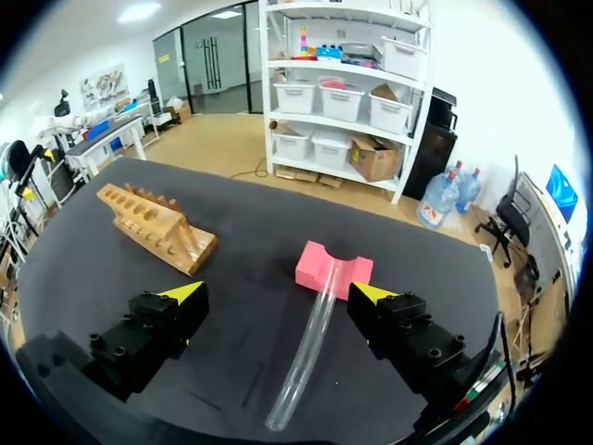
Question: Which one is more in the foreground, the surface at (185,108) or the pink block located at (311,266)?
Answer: pink block located at (311,266)

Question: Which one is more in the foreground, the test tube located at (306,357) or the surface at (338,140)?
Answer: test tube located at (306,357)

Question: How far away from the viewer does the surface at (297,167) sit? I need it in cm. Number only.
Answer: 160.1

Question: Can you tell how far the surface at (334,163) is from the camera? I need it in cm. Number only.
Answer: 146.3

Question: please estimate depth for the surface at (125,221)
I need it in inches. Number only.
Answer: 11.1

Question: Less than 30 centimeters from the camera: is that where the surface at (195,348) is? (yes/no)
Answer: yes

